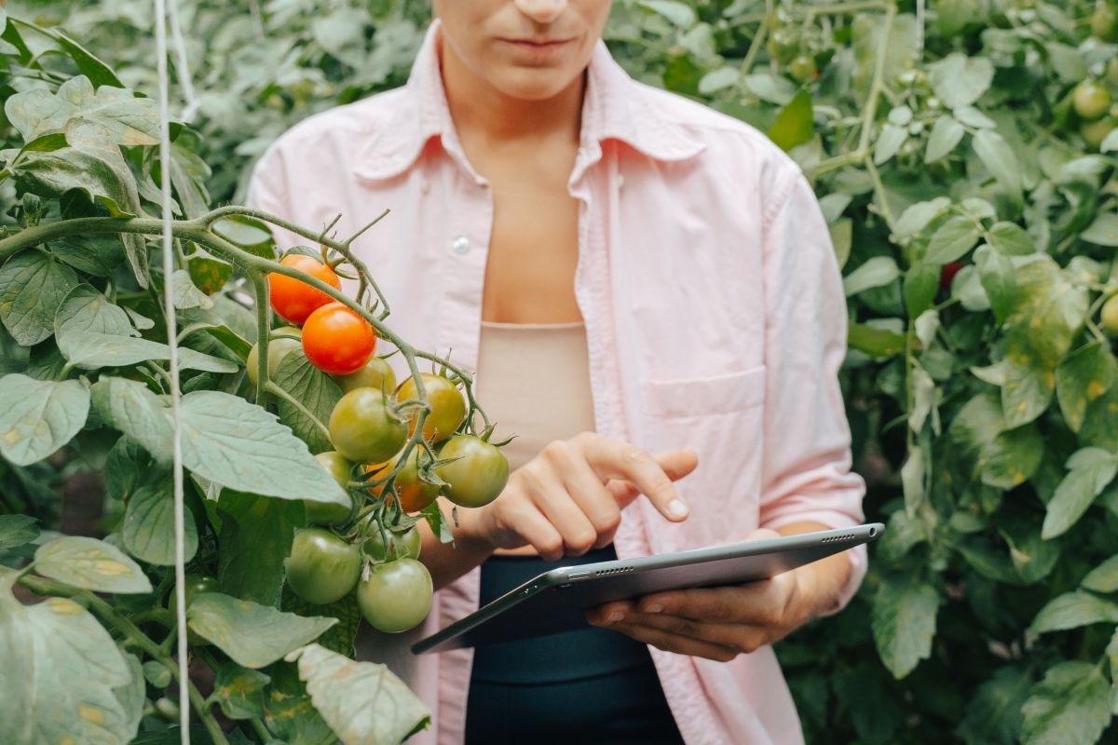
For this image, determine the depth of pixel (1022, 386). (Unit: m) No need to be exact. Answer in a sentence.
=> Pixel (1022, 386) has a depth from the camera of 1.62 meters.
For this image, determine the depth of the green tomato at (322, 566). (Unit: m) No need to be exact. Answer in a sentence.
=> The green tomato at (322, 566) has a depth from the camera of 0.95 meters.
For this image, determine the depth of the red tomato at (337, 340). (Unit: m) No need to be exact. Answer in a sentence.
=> The red tomato at (337, 340) has a depth from the camera of 0.94 meters.
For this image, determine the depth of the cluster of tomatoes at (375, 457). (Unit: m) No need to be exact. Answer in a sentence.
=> The cluster of tomatoes at (375, 457) has a depth from the camera of 0.94 meters.
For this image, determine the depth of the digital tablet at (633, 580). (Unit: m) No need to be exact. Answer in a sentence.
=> The digital tablet at (633, 580) has a depth from the camera of 1.16 meters.
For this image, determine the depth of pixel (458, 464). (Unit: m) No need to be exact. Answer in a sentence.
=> Pixel (458, 464) has a depth from the camera of 0.98 meters.
